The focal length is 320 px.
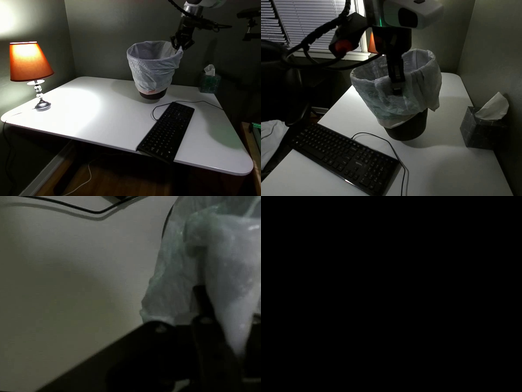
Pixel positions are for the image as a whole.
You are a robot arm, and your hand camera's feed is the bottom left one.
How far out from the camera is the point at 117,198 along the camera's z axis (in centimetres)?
42.9

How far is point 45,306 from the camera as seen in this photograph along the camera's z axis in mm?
499

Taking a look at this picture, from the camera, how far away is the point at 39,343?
0.53 metres

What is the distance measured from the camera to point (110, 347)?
111 millimetres

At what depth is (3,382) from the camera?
564 millimetres

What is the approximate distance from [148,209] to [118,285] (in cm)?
12.6

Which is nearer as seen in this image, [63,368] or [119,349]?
[119,349]

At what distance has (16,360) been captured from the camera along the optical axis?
0.54 meters

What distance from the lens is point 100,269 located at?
0.48 meters

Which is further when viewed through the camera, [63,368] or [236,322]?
[63,368]

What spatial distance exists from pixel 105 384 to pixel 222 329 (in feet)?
0.17

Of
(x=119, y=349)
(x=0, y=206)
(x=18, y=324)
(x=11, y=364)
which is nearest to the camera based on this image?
(x=119, y=349)

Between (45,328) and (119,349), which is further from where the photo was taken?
(45,328)

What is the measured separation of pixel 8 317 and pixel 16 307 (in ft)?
0.07

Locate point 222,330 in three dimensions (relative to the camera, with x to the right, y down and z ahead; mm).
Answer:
(35, 14, 120)

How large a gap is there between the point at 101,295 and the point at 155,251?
10.9 cm

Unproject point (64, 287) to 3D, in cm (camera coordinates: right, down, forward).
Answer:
(-9.9, -1.1, 48.7)

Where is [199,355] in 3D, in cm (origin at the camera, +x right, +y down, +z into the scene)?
(2.1, 1.9, 9.8)

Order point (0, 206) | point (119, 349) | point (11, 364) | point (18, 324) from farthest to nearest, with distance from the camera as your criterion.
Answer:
point (11, 364), point (18, 324), point (0, 206), point (119, 349)

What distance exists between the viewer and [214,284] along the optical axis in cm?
12.6

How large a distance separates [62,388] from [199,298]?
0.08 meters

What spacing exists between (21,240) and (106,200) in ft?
0.43

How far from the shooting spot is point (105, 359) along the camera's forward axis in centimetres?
10.4
